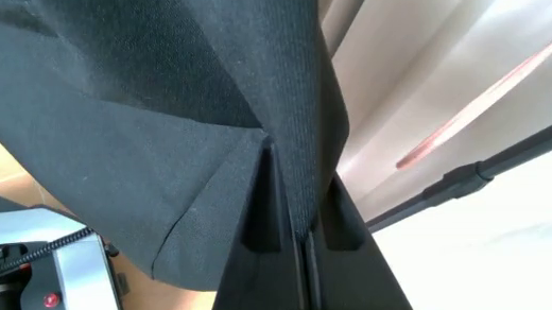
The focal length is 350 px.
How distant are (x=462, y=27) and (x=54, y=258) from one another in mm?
931

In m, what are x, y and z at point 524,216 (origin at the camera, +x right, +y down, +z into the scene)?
(0.426, 0.105, 0.597)

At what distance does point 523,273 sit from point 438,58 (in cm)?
41.8

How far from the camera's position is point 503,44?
0.510 m

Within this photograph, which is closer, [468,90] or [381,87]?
[468,90]

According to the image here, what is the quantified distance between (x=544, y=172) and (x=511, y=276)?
0.823 feet

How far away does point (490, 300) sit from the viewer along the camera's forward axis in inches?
28.93

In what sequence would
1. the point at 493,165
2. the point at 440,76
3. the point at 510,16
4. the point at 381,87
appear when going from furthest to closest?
the point at 381,87, the point at 440,76, the point at 510,16, the point at 493,165

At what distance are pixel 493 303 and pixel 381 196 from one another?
340mm

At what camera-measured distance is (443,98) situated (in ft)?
2.083

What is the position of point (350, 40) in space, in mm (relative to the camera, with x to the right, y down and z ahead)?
(170, -261, 793)

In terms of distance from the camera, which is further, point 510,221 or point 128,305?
point 128,305

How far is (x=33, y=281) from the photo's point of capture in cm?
72.9

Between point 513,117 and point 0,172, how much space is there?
1.312 metres

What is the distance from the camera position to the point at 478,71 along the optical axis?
562 millimetres

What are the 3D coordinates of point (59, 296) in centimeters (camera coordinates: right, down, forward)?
(-47.7, 31.3, 72.7)

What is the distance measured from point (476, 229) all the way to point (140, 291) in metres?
0.889

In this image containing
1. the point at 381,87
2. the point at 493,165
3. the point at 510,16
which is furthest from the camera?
the point at 381,87

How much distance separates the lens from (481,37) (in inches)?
20.47

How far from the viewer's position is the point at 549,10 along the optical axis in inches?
17.58

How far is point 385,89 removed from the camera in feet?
2.672

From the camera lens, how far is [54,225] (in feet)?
2.533

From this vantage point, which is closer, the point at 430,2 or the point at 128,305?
the point at 430,2
